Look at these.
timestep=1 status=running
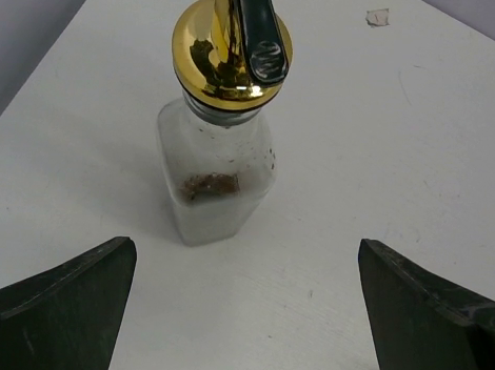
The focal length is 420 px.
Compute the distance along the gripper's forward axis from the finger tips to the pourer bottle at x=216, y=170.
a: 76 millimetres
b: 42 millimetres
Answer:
b
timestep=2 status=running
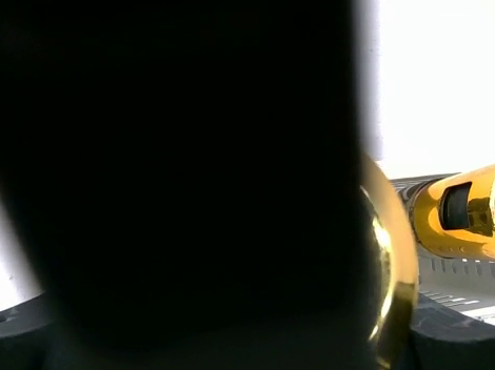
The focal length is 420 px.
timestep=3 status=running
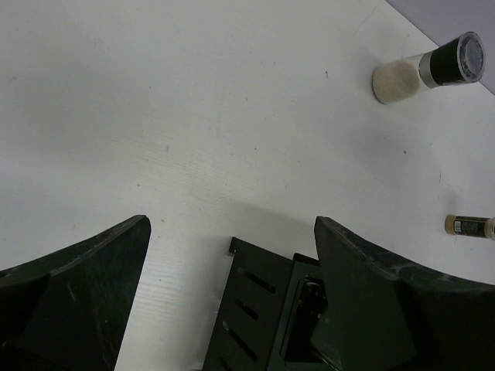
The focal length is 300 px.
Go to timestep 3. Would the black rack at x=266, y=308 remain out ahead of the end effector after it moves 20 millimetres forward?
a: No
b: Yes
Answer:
a
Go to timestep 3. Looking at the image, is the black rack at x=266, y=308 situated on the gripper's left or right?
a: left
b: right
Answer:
b
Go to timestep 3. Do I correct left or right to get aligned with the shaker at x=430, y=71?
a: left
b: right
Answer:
b
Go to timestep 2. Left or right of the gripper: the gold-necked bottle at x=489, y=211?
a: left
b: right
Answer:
b
